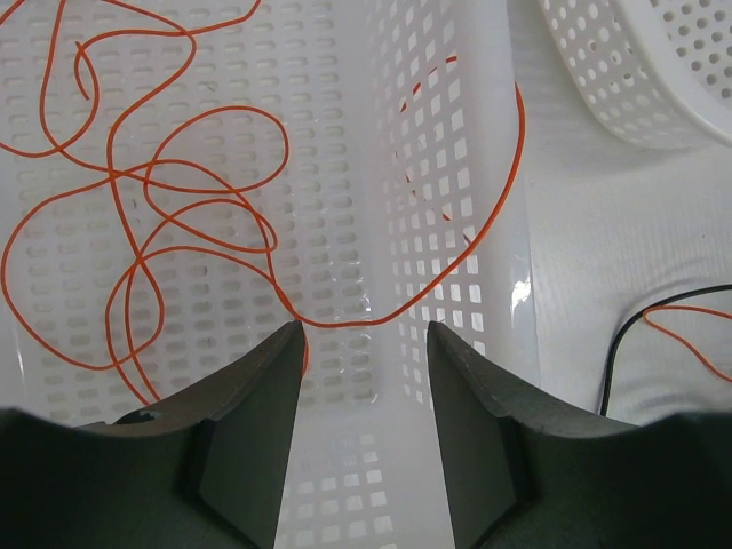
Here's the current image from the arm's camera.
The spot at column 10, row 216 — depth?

About 22.6 centimeters.

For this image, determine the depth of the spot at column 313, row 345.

About 24.3 centimeters.

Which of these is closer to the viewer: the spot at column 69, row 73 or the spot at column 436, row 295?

The spot at column 436, row 295.

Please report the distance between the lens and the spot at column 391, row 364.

About 25.0 centimeters.

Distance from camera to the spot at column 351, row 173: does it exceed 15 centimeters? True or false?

True.

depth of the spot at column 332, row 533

About 19.2 centimeters.

